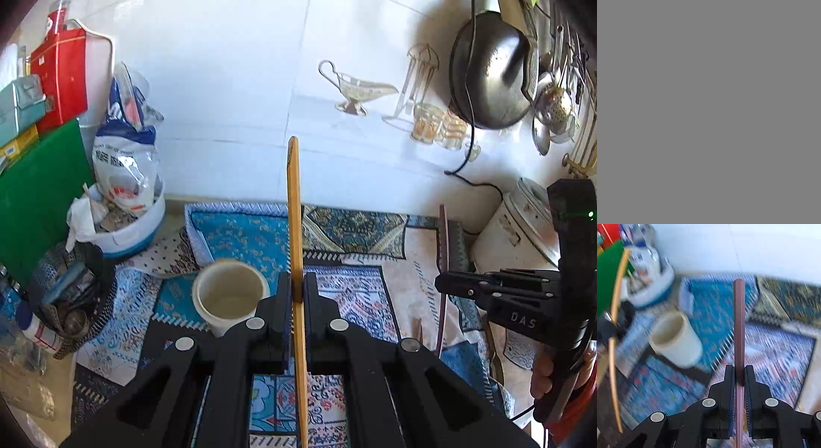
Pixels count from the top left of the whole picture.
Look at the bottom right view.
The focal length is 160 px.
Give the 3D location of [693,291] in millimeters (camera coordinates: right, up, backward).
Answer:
(-51, 140, -502)

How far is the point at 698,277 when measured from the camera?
47.1cm

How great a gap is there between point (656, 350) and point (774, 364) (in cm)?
22.9

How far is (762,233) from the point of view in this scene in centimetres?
27.1

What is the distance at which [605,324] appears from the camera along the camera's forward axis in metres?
0.153

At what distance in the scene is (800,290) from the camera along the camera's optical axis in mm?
309

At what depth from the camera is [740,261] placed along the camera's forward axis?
1.206ft

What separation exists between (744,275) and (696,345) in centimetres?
20.5

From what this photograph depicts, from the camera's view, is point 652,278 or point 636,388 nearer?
point 636,388

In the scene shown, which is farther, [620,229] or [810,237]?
[620,229]

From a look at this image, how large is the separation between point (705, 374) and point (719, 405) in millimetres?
265

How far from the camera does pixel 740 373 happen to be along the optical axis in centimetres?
11.4

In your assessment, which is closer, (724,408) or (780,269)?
(724,408)

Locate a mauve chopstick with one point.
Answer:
[739, 324]

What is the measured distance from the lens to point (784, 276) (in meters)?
0.328

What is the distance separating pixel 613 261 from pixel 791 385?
2.101 feet

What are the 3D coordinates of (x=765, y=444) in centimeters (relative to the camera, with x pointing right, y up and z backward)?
(8.8, -18.7, -22.3)

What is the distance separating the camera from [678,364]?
0.362 m
